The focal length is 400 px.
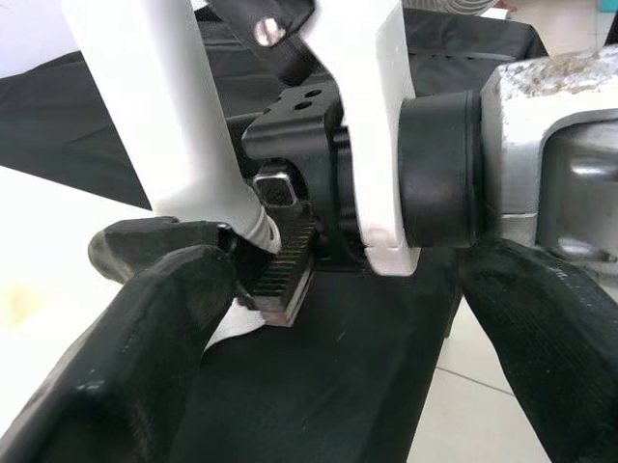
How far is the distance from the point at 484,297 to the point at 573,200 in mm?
31

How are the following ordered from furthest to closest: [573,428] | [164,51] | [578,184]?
[164,51], [578,184], [573,428]

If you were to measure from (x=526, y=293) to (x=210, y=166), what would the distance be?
110 millimetres

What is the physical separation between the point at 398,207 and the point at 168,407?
6.9cm

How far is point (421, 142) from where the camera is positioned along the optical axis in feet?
0.325

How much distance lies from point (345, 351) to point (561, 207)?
10.4cm

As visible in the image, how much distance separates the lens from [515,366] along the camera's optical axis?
7.7 cm

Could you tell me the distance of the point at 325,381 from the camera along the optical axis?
0.515ft

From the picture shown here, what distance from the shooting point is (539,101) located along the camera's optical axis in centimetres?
8.2

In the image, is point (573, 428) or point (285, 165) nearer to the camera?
point (573, 428)

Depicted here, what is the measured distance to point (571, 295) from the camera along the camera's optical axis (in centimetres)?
6.4

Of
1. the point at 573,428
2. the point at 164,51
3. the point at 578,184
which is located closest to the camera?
the point at 573,428

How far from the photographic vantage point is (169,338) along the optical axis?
0.221 feet

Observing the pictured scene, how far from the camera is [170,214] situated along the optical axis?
0.496 feet

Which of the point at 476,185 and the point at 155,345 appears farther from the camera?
the point at 476,185

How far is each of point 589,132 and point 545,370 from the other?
0.049 meters

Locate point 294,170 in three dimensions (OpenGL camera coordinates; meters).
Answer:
(-0.005, 0.017, -0.114)

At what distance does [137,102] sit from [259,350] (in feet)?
0.358

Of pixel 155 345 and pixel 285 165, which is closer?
pixel 155 345

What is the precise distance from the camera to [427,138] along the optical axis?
0.099 m

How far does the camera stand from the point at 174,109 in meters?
0.133

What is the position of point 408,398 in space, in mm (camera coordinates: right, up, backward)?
(38, -66, -152)

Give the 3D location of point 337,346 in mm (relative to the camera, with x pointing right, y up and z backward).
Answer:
(12, -51, -169)
